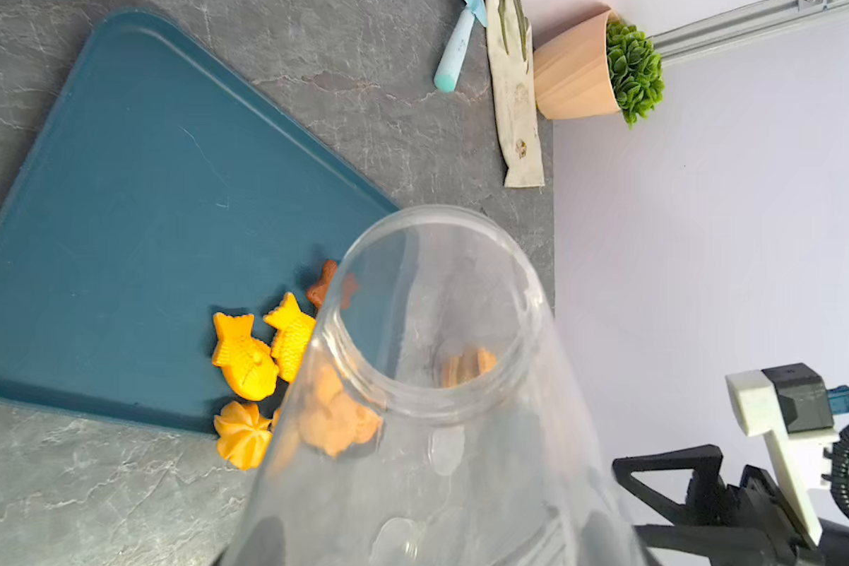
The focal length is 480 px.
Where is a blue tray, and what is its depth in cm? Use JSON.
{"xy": [119, 206], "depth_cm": 27.5}
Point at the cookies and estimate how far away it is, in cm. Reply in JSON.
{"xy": [251, 352], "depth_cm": 32.2}
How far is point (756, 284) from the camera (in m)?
0.681
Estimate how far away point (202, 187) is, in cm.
31.4
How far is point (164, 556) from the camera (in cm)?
28.9
